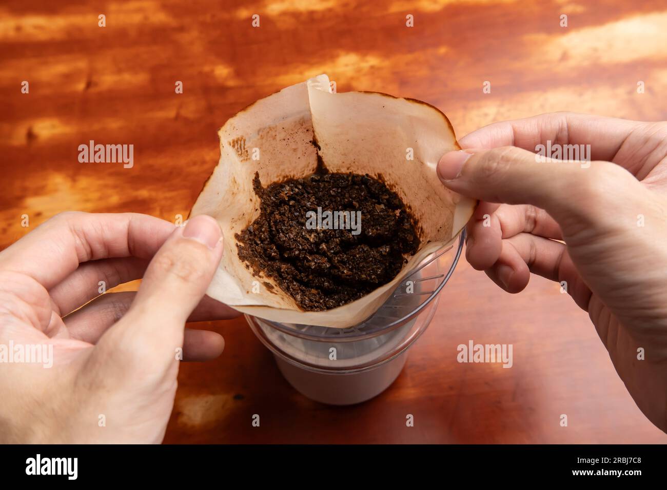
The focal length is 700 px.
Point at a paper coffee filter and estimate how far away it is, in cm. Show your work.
Location: (340, 148)
Endpoints: (222, 230), (448, 122)
Span in the image = √((448 − 222)² + (230 − 122)²) = 250 px
Physical span ≈ 10.3 cm
Distance from the camera = focal length × physical span / span in the image = 700 × 10.3 / 250 = 28.8 cm
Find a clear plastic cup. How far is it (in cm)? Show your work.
Location: (361, 343)
Endpoints: (287, 381), (462, 248)
Span in the image = √((462 − 287)² + (381 − 248)²) = 220 px
Physical span ≈ 9.4 cm
Distance from the camera = focal length × physical span / span in the image = 700 × 9.4 / 220 = 29.9 cm
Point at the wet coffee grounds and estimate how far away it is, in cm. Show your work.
Location: (326, 247)
Endpoints: (237, 239), (416, 235)
Span in the image = √((416 − 237)² + (239 − 235)²) = 179 px
Physical span ≈ 7.4 cm
Distance from the camera = focal length × physical span / span in the image = 700 × 7.4 / 179 = 28.9 cm
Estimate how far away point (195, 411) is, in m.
0.333
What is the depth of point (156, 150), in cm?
38.5
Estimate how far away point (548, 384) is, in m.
0.336
